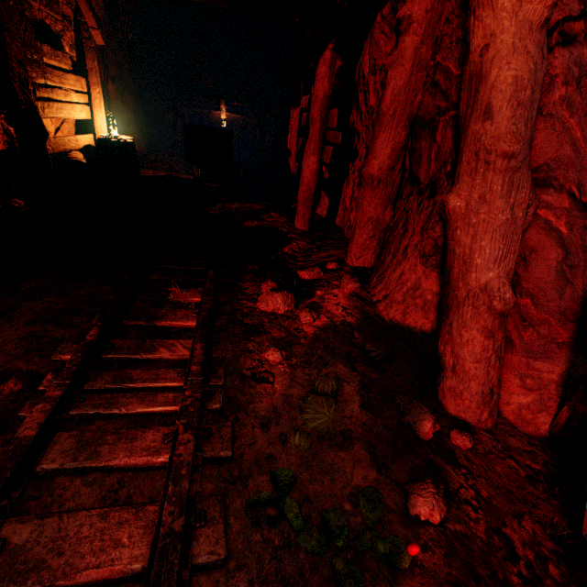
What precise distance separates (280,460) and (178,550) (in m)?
0.63

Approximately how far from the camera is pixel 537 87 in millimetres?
1729

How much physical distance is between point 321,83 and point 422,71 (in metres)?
2.03

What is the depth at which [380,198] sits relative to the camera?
3.30 metres

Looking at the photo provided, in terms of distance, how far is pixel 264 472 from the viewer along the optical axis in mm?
1524

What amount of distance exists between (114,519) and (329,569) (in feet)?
3.01

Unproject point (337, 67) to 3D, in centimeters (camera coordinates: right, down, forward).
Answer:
(63, -326, 424)

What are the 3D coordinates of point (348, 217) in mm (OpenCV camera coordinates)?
(994, -1378, 5344)

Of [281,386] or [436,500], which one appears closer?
[436,500]

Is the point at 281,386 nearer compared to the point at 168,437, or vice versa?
the point at 168,437

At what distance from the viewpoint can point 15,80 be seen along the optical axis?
365 centimetres

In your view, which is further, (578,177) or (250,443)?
(578,177)

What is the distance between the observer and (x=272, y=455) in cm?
160

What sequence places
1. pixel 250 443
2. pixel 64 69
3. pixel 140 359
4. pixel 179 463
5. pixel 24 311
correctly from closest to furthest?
1. pixel 179 463
2. pixel 250 443
3. pixel 140 359
4. pixel 24 311
5. pixel 64 69

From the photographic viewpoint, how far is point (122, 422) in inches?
64.7

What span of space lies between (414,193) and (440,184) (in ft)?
1.39

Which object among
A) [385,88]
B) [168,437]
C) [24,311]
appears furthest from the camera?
[385,88]

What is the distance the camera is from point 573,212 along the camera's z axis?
1.88 m

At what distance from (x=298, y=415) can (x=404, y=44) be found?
330 cm

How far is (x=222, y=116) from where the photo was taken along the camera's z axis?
16.7 meters

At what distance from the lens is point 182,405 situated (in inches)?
67.0

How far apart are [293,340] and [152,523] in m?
1.44

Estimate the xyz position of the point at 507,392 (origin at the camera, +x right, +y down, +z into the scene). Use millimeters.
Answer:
(1471, 677, 2016)
